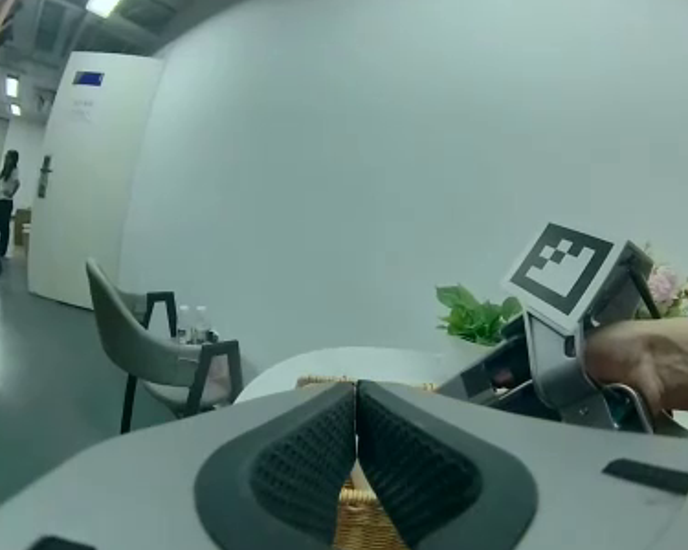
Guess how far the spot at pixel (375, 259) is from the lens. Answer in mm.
Maybe 810 millimeters.
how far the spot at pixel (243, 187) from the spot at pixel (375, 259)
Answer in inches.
Roughly 26.2 inches.
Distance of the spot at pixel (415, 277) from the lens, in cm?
Approximately 75.1 centimeters.
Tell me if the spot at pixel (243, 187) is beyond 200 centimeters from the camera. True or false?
false
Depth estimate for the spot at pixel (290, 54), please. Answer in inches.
Its depth is about 37.9 inches.
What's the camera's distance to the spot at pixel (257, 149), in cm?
That's 104.7 centimeters.
